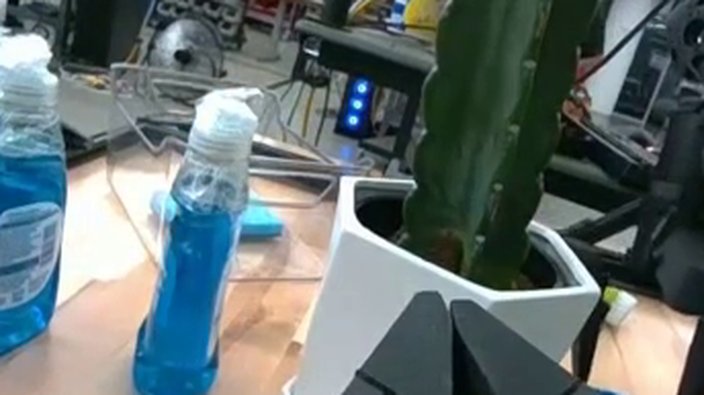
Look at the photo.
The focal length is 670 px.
**If the gripper visits the white cap at x=222, y=129 and then comes home, is the outward part of the trip rightward as seen from the wrist camera?**
no

**After a top-bottom mirror of this image, would the blue bottle at x=1, y=246 sit in the right or left half?**
left

**A gripper heading camera-left to come level with the blue bottle at x=1, y=246 halts here. Which error is this, stopped short or overshot?**
stopped short

**Which way should the gripper move sideways to bump into the white cap at x=222, y=129, right or left, from the camera's view?**
left

